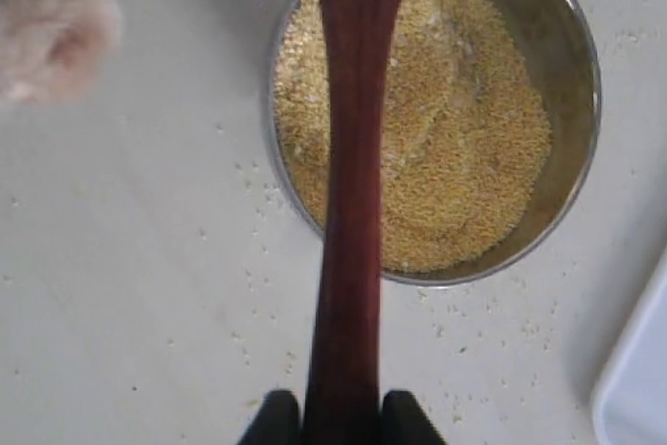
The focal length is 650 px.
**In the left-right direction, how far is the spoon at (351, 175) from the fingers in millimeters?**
2 millimetres to the right

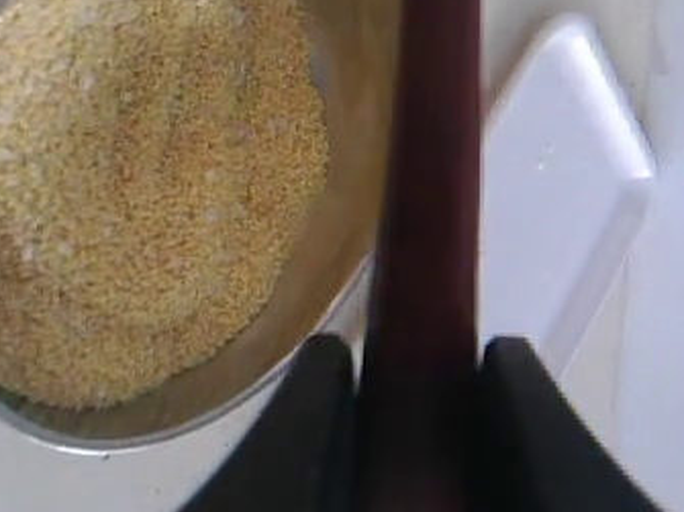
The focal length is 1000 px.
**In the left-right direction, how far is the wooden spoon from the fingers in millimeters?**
2 millimetres to the right

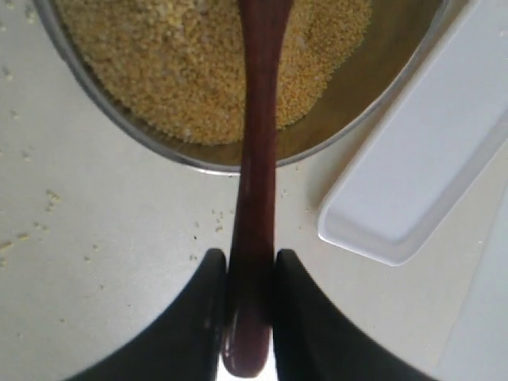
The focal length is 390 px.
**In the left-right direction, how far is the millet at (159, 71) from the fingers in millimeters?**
25 millimetres to the left

